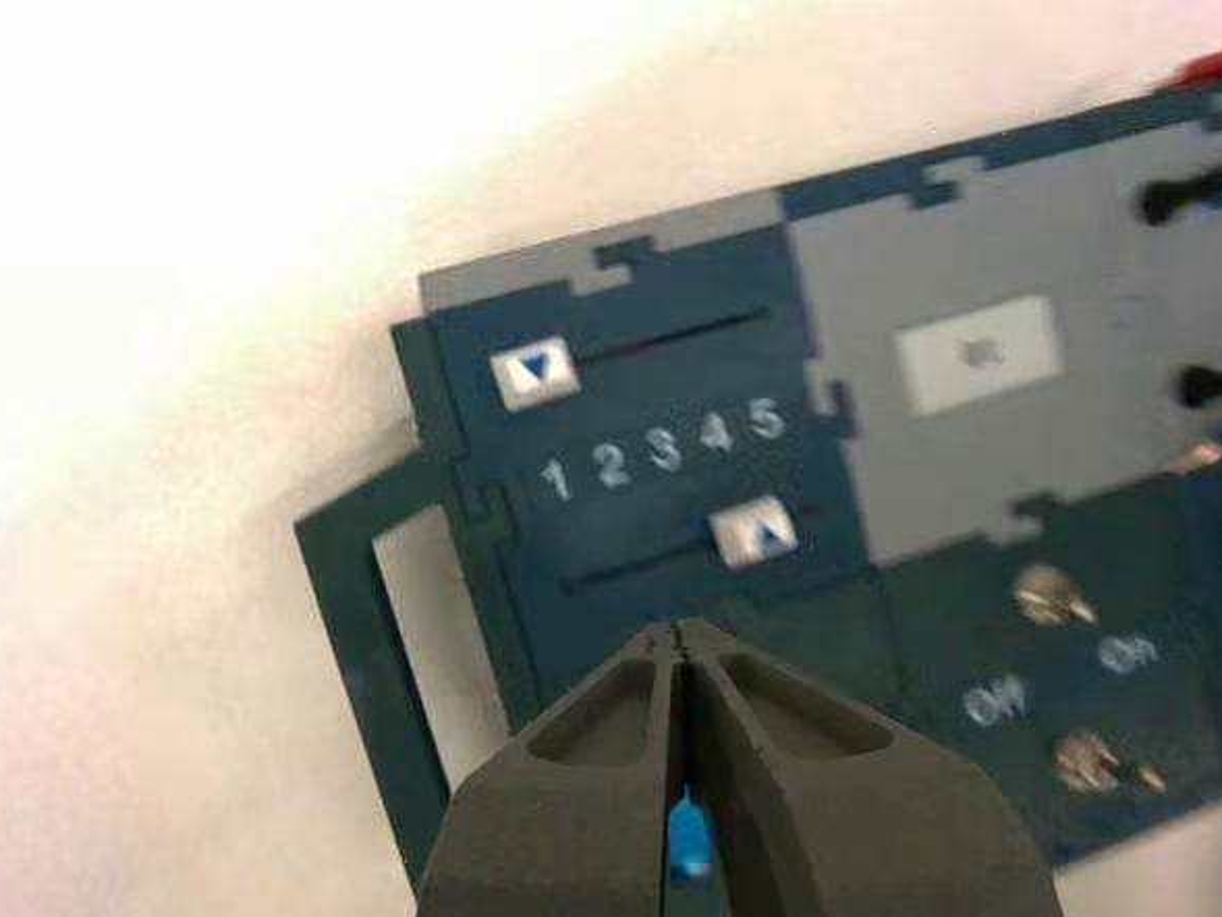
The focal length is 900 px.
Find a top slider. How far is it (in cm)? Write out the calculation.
Position in the image: (534, 376)
Endpoints: (498, 385), (573, 361)
Apparent size = √((573 - 498)² + (385 - 361)²) = 79 px
Actual size ≈ 2.0 cm
Distance = focal length × actual size / apparent size = 900 × 2.0 / 79 = 22.8 cm
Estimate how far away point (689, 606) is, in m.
0.24
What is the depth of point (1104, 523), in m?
0.27
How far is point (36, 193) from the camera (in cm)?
28.7
